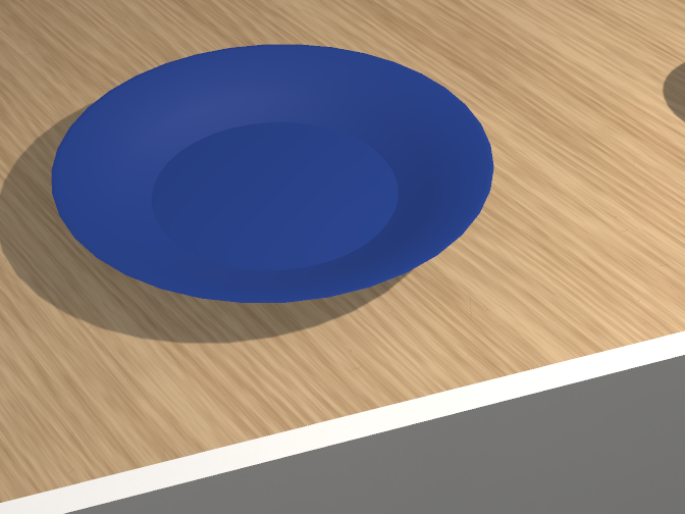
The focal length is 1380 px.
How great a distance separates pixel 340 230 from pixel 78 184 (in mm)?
128

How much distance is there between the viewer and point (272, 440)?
0.262 m

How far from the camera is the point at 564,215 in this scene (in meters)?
0.672

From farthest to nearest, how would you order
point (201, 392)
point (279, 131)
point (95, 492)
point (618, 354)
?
point (279, 131) > point (201, 392) > point (618, 354) > point (95, 492)

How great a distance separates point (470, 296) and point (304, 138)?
144 millimetres

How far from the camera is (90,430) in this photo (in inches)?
22.22

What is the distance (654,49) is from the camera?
2.594ft

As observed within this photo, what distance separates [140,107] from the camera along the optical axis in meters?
0.717

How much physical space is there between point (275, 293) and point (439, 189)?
114 mm

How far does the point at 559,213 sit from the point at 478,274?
6.3 cm

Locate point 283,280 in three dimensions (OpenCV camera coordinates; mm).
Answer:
(-26, 11, 622)

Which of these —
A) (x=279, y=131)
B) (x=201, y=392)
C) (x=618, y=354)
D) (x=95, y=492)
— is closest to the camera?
(x=95, y=492)

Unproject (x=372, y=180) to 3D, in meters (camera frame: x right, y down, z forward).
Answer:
(0.015, -0.038, 0.689)

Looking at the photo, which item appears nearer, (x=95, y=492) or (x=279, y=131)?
(x=95, y=492)

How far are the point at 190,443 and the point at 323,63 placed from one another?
0.263m

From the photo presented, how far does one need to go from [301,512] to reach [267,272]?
14.43 inches

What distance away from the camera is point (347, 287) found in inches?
23.47

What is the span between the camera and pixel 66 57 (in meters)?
0.789

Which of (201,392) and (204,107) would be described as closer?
(201,392)

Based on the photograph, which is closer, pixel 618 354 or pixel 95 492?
pixel 95 492

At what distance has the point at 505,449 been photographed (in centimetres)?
27.8

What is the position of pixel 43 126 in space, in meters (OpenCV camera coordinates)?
(-0.159, -0.069, 0.735)

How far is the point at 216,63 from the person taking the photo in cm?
74.2
